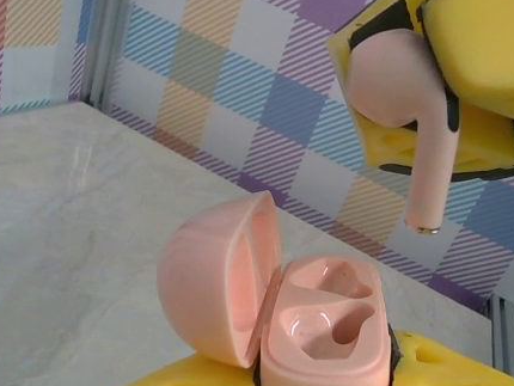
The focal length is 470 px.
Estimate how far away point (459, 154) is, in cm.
11.3
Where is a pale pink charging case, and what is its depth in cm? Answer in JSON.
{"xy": [313, 319], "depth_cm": 7.7}
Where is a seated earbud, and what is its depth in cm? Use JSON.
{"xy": [396, 89], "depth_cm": 7.3}
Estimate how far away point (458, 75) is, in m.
0.068
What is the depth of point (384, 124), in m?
0.079
